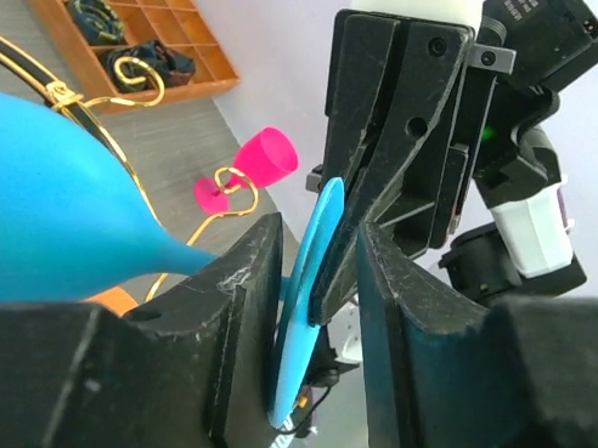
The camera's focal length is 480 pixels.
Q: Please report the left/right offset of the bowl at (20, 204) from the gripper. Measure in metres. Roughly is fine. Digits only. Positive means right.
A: -0.09
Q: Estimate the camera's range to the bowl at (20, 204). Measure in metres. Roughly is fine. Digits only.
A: 0.14
